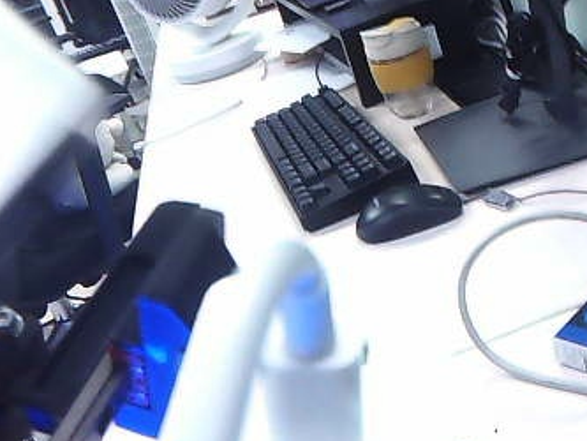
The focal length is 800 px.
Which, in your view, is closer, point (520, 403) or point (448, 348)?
point (520, 403)

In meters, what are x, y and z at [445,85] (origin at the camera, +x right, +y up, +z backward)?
(0.218, 0.194, -1.133)

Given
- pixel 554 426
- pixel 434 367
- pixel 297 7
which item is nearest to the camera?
pixel 554 426

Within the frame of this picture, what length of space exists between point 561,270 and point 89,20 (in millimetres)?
4414

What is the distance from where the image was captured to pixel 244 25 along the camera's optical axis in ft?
5.549

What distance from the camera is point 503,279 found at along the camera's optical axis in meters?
0.689

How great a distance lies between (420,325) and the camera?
67.3 centimetres

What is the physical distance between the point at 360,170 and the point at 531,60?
244 millimetres

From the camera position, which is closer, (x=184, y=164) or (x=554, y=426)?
(x=554, y=426)

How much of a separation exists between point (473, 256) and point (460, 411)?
196 mm

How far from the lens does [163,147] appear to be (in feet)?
4.357

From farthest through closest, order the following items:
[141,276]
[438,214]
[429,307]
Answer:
1. [438,214]
2. [429,307]
3. [141,276]

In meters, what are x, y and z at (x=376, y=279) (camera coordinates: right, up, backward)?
(0.078, -0.056, -0.759)

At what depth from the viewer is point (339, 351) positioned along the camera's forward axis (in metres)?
0.091

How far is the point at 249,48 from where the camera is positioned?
161.2cm

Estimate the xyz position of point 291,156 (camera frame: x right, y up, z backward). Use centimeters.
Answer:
(-0.2, 8.2, -102.3)

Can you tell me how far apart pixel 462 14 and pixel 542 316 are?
0.666 meters

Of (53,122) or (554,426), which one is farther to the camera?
(554,426)

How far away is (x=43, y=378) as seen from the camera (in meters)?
0.168

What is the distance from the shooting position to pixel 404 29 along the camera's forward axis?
104.6 cm

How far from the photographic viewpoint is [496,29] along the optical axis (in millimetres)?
1163

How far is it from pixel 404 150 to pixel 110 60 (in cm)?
338.2

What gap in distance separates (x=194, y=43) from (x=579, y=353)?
1.283 metres
